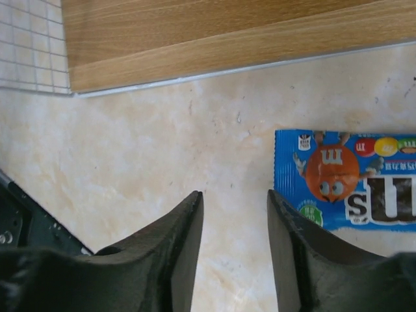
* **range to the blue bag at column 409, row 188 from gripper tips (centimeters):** 9
